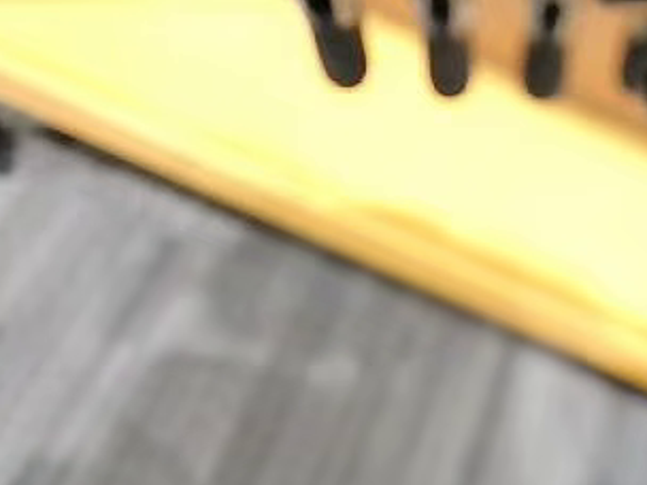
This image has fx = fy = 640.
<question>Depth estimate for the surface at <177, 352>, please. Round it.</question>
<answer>54 centimeters</answer>
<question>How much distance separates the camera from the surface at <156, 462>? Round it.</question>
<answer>51 centimeters</answer>
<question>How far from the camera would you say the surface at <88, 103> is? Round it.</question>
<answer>40 centimeters</answer>
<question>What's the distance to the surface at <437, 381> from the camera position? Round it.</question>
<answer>54 centimeters</answer>
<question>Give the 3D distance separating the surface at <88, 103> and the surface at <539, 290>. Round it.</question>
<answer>28 centimeters</answer>
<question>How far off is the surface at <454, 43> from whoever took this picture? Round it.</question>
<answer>16 centimeters</answer>
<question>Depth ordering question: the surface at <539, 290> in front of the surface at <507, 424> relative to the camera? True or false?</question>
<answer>True</answer>
